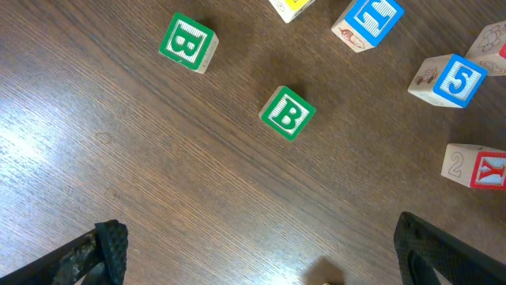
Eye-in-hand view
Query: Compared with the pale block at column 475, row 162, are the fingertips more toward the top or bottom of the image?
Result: bottom
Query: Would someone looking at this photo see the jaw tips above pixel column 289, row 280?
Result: yes
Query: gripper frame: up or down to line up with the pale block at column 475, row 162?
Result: down
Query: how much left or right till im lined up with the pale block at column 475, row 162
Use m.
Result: 0.174 to the right
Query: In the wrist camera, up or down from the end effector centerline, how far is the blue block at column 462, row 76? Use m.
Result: 0.035 up
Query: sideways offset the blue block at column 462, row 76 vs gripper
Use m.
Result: 0.153 to the right
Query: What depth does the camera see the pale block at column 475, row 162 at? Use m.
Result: 0.198
